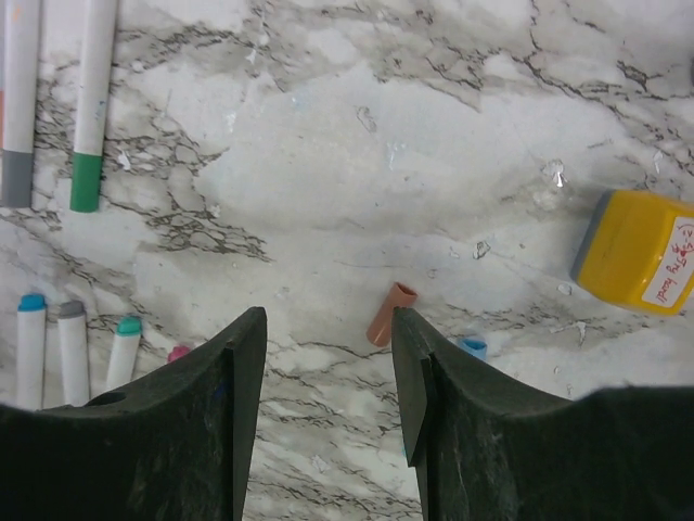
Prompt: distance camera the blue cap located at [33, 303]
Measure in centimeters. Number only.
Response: 23.9

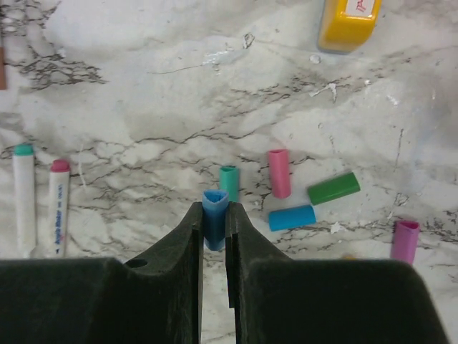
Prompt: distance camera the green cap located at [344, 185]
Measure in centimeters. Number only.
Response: 17.3

